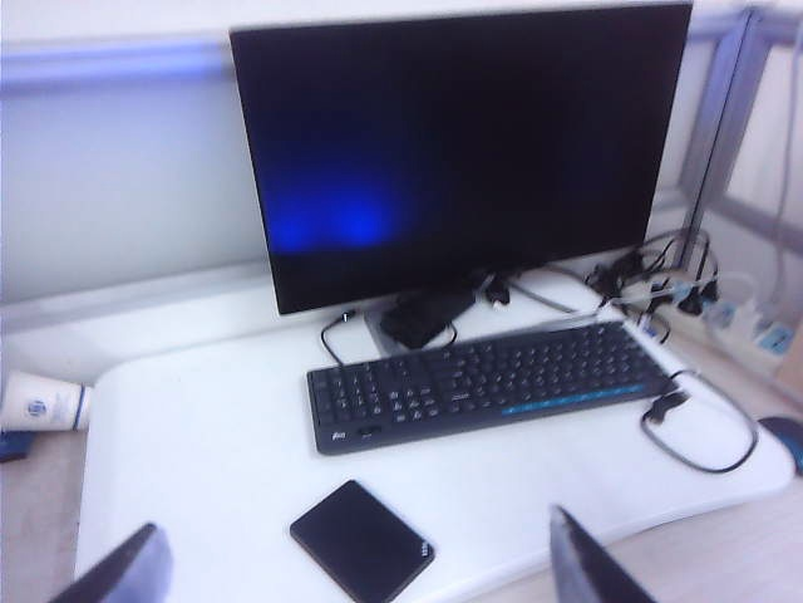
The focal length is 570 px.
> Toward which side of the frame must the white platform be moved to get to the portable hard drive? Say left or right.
right
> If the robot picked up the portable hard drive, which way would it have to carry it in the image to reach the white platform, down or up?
up
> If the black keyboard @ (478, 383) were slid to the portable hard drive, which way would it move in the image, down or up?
down
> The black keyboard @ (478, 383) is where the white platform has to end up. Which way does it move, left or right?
right
